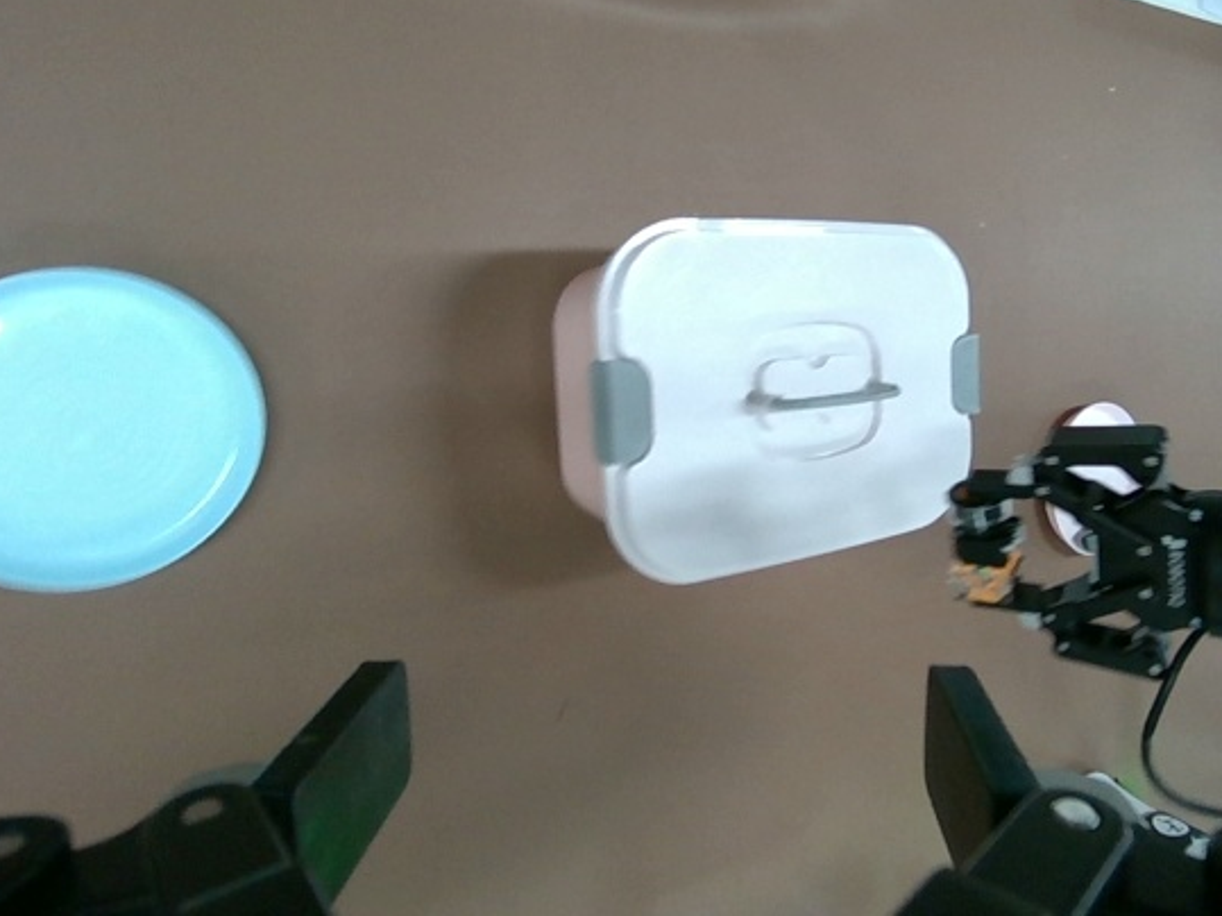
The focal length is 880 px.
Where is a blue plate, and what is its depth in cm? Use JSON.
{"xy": [128, 404], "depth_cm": 52.8}
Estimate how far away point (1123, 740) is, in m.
1.13
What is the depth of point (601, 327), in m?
0.54
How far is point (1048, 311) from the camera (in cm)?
101.1
